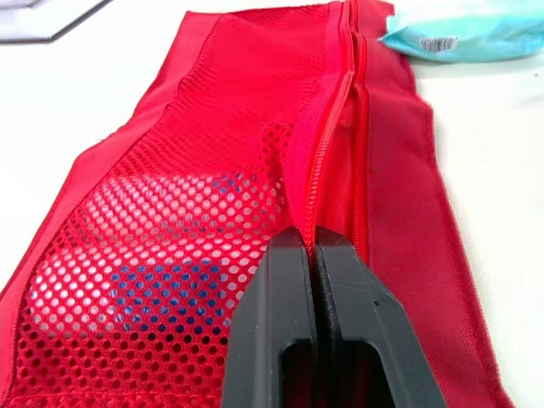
1. Identify whichever of the point at column 282, row 59 and the point at column 178, row 216 lies farther from the camera.
point at column 282, row 59
2. distance from the point at column 416, row 186 to the point at column 482, row 31 (cm)? Round it.
13
3. If I'm looking through this camera, how far away is the point at column 482, row 31 (cm)? Round it.
20
4. farther from camera: the point at column 416, row 186 than the point at column 78, row 321? Yes or no?
yes
5. Between the point at column 78, row 321 and the point at column 282, row 59, how far is it (cm)? Round it.
19
6. I'm checking: the point at column 400, row 240 further than 8 centimeters from the camera? Yes or no?
yes
7. Give an estimate of the distance between the point at column 454, row 251 and the point at column 178, row 216. Answer in cm. Round it.
10
